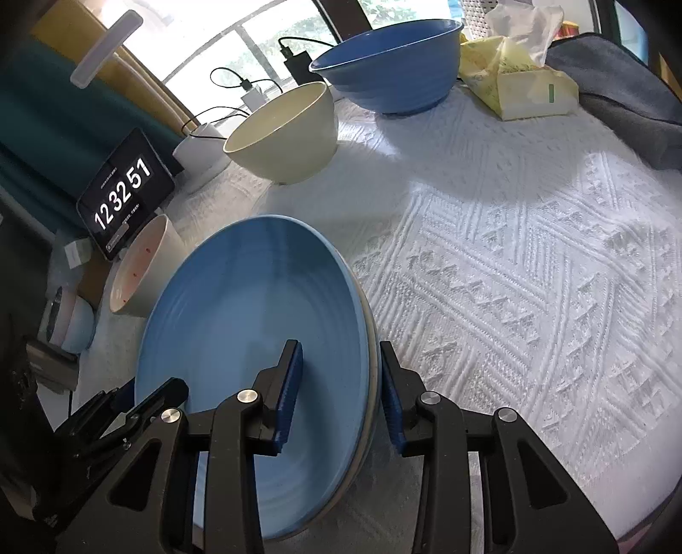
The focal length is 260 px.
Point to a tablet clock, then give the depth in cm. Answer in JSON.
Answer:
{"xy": [124, 197], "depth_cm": 38.0}

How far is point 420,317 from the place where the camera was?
131 mm

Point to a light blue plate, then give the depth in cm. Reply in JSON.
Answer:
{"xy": [255, 315], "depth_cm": 16.2}

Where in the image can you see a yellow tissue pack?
[515,85]

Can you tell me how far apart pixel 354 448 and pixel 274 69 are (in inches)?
80.84

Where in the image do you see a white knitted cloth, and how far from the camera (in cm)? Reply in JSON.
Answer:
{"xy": [512, 255], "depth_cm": 12.1}

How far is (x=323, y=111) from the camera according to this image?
0.618 feet

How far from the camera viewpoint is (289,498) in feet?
0.302

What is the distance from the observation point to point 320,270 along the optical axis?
138mm

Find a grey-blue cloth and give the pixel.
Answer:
[622,85]

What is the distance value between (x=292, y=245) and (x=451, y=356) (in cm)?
10.7

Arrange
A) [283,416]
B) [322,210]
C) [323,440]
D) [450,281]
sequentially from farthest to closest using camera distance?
[322,210], [450,281], [323,440], [283,416]

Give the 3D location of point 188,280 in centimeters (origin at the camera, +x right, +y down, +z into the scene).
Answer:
(-11.9, 0.2, 18.6)

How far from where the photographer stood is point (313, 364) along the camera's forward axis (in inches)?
4.99

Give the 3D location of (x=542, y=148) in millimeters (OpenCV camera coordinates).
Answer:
(158, -101, 137)

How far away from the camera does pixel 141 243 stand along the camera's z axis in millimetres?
258

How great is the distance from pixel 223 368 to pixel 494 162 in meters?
0.239

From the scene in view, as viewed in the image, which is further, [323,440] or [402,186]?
[402,186]

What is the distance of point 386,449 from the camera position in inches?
4.12

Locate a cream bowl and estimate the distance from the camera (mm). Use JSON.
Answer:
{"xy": [286, 132], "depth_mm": 181}

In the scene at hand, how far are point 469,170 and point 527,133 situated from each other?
7.5cm

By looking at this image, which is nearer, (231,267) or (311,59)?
(231,267)

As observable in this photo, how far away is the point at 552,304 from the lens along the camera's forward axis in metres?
0.099
